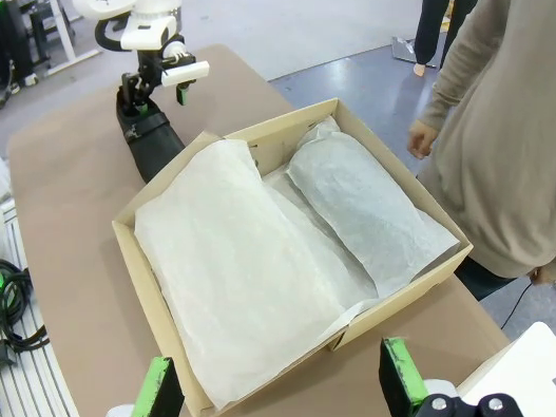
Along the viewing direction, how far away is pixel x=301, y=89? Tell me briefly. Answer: 237cm.
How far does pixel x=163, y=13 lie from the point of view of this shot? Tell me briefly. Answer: It's about 52cm away.
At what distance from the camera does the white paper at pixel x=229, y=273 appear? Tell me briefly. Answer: The depth is 49cm.
